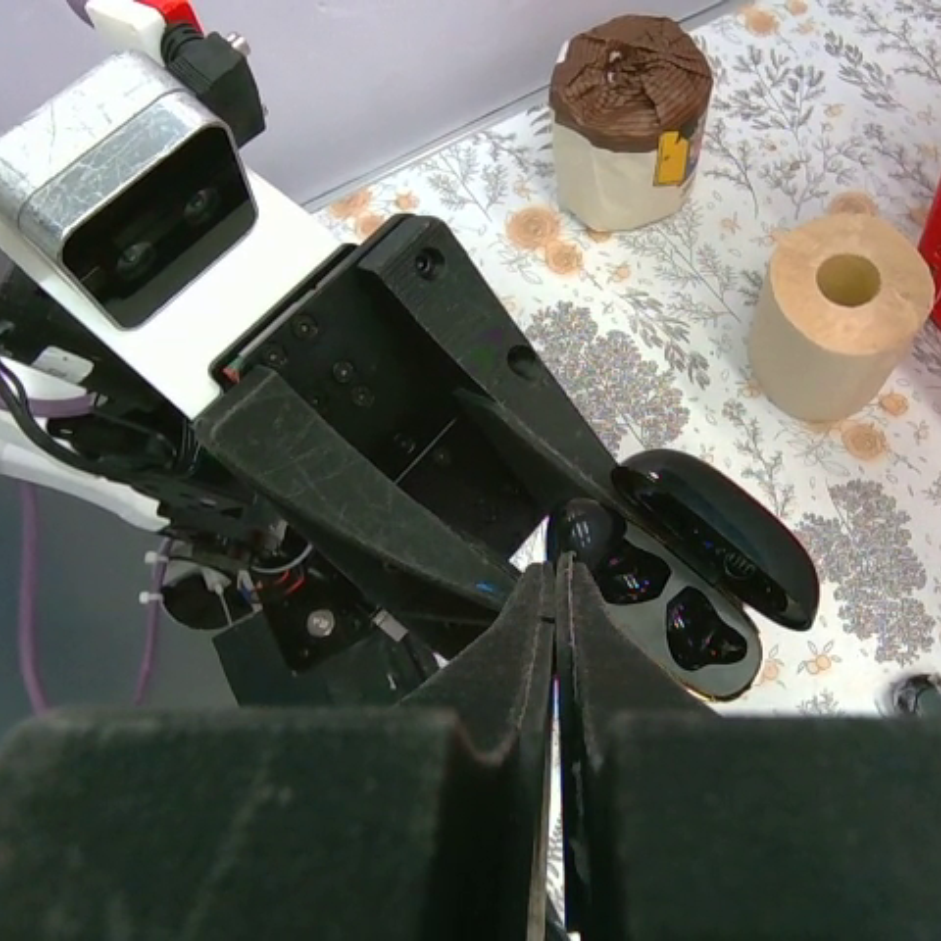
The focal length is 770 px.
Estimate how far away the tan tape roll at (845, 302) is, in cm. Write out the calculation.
Actual size ≈ 14.2 cm
Edge pixels: (780, 407), (885, 223)
Size in the image = √((885 - 780)² + (407 - 223)²) = 212 px
Distance from the camera = focal length · actual size / size in the image = 770 · 14.2 / 212 = 51.6 cm
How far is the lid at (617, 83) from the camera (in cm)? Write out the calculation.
Actual size ≈ 11.5 cm
Edge pixels: (551, 83), (712, 83)
Size in the image = 712 - 551 = 161 px
Distance from the camera = focal length · actual size / size in the image = 770 · 11.5 / 161 = 55.0 cm
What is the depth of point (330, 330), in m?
0.187
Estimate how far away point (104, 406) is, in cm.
27.7
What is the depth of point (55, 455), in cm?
28.8
